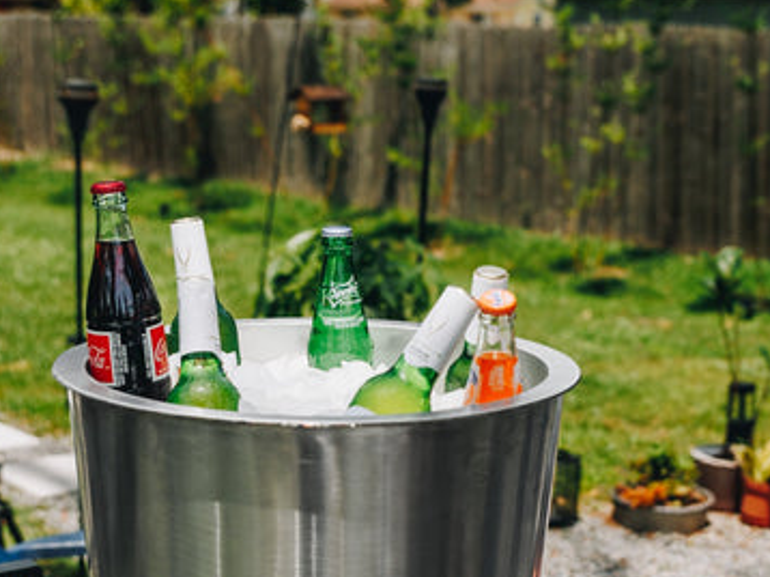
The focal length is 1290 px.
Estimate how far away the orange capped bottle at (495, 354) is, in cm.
112.7
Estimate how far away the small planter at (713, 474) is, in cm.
548.8
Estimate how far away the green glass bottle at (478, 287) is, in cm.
130.6
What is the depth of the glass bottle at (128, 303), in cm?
117.9
